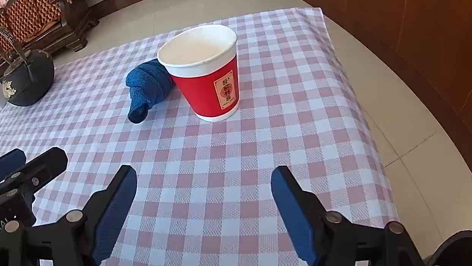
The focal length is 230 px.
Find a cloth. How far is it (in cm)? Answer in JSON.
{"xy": [150, 82], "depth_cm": 24.8}
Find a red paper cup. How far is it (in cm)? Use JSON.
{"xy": [214, 76], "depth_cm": 19.6}
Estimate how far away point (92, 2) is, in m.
2.223
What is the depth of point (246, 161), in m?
0.199
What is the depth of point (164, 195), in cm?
19.8
